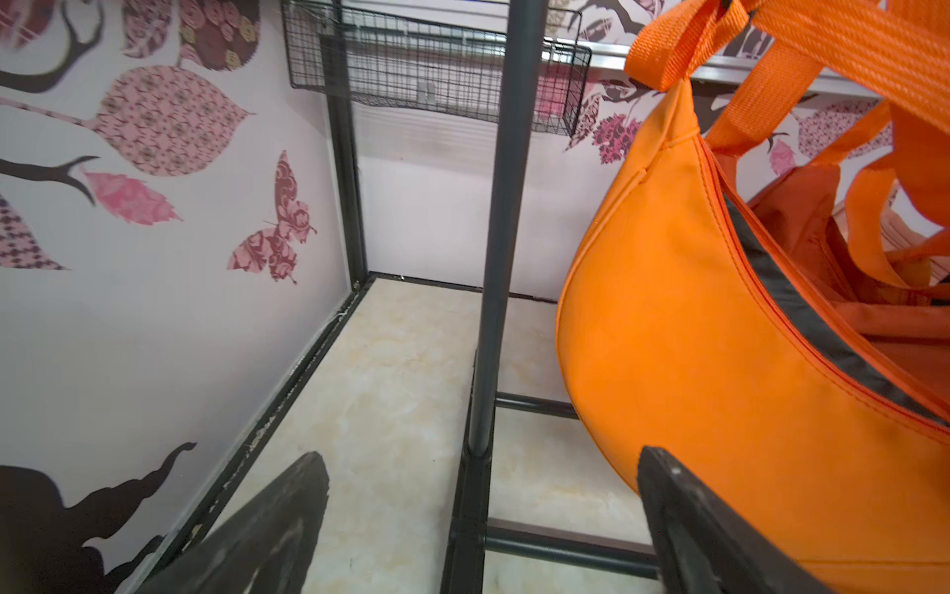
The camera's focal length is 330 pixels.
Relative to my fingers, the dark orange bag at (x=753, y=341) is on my right.
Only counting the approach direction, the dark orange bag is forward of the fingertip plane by 4 inches.
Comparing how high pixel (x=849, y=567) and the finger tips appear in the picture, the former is lower.
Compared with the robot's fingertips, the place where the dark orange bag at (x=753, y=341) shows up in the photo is higher.
